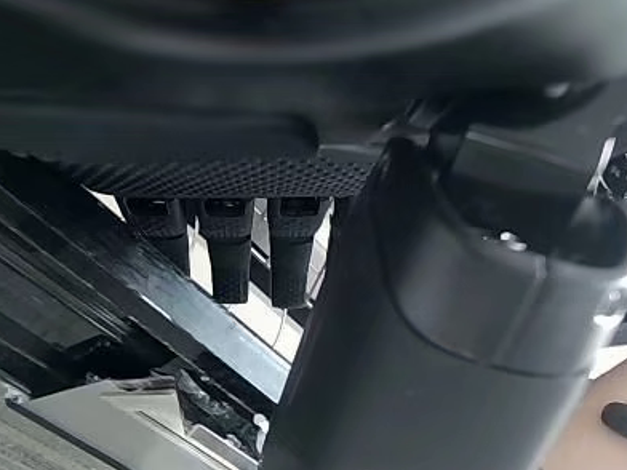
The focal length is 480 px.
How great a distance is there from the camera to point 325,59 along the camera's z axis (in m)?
0.052

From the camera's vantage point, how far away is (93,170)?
0.099 meters

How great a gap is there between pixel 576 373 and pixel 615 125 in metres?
0.028

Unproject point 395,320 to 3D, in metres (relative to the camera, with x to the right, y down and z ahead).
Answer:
(0.010, 0.010, 0.057)

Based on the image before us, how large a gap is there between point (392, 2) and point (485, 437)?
48 millimetres

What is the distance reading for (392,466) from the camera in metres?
0.060

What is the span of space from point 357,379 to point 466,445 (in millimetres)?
15

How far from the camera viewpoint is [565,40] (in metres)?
0.052

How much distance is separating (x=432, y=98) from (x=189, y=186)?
0.063 meters

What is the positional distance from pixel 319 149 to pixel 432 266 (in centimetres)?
2.2

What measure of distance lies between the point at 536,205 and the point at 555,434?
0.028 m

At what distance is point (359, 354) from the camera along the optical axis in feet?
0.194

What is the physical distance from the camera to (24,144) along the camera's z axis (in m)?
0.062

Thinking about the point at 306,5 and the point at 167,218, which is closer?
the point at 306,5

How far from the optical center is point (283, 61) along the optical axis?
0.171 ft

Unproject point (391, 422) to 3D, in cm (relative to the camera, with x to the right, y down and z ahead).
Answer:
(1.0, 2.3, 5.9)

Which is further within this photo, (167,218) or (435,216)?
(167,218)

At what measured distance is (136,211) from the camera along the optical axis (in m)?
0.123

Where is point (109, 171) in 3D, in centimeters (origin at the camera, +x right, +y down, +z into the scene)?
(-4.2, -1.3, 9.8)

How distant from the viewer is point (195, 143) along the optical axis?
0.062 m
